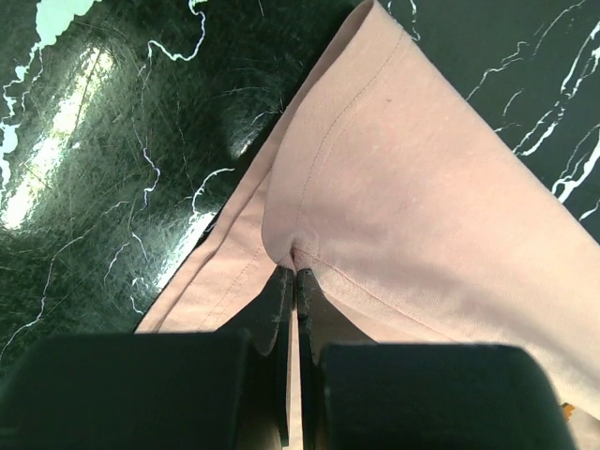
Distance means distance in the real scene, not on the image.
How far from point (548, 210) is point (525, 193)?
0.029m

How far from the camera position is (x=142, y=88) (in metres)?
0.151

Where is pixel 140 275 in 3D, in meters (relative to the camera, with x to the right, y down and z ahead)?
(-0.081, 0.024, 0.184)

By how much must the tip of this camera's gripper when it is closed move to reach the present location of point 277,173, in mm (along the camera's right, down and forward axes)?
(-9, -46, 28)

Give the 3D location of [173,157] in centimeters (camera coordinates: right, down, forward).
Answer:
(-5.8, -3.2, 16.5)

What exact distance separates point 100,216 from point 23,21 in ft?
0.257

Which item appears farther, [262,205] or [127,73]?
[262,205]

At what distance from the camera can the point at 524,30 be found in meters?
0.191

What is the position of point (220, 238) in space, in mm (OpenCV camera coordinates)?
(-41, 5, 187)

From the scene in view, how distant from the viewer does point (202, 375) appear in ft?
0.108

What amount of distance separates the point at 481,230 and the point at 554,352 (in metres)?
0.174

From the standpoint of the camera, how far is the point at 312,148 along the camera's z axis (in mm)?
178

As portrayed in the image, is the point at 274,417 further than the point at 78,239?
No

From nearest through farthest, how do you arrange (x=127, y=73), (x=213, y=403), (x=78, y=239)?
(x=213, y=403)
(x=127, y=73)
(x=78, y=239)

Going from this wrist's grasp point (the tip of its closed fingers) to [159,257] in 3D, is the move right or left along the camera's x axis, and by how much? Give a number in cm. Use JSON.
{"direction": "left", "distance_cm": 6.9}

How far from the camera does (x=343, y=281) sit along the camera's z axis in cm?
21.6

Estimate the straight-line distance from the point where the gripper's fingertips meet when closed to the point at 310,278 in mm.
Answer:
23

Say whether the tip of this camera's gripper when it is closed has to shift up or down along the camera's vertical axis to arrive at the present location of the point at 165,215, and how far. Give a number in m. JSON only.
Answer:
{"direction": "up", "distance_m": 0.026}

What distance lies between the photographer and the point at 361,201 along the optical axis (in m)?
0.199

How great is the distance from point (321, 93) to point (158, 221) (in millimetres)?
98

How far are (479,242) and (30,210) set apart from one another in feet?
0.817

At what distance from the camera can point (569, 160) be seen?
23.9cm

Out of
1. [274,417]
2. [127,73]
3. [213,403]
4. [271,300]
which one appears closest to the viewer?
[213,403]

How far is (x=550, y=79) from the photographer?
20.9cm

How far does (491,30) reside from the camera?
0.186 metres

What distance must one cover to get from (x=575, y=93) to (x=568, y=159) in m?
0.043

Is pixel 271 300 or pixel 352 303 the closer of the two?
pixel 271 300
